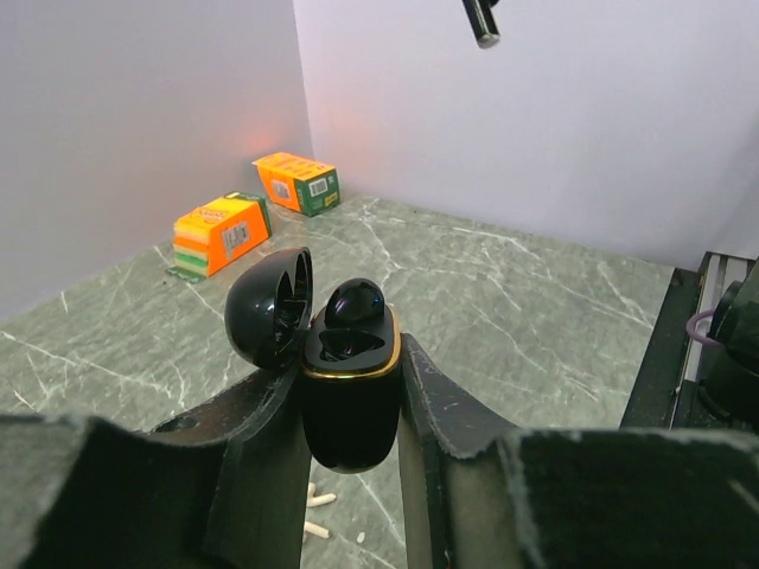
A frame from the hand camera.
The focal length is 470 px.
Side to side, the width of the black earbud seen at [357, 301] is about 16 mm.
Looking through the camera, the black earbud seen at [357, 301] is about 127 mm away.
